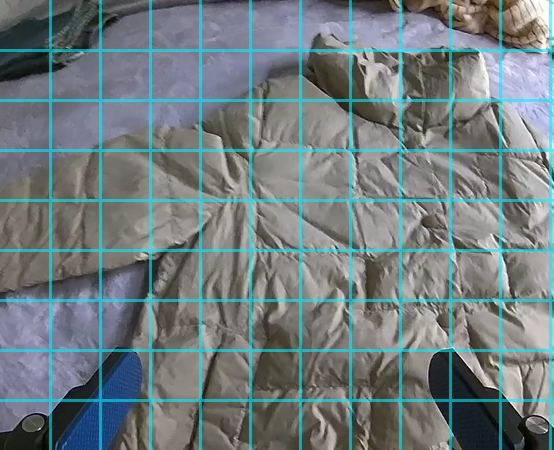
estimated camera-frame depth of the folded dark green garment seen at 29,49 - 0.49 metres
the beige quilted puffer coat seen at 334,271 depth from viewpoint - 0.28 metres
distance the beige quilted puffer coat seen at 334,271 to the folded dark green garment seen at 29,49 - 0.70 metres
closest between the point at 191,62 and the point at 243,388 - the point at 243,388
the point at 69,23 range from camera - 0.51 metres
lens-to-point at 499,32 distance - 0.49 metres
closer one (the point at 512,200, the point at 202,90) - the point at 512,200
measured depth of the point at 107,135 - 0.39 metres
